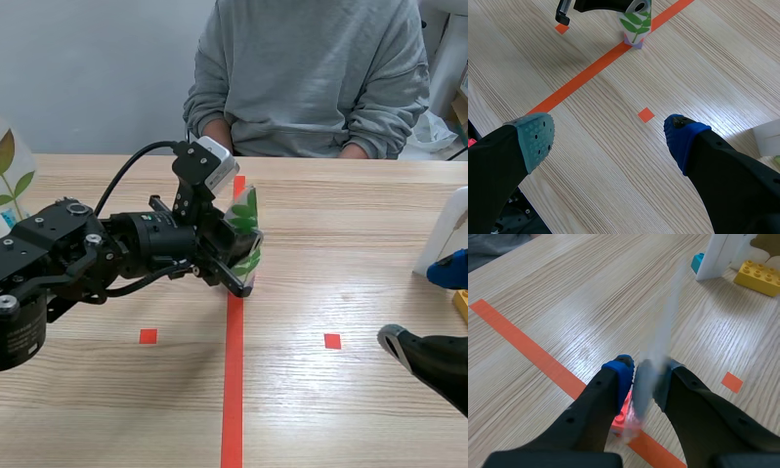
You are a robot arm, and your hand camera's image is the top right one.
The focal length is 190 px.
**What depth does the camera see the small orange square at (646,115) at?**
30.6 cm.

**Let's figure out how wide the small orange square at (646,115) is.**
2.1 cm.

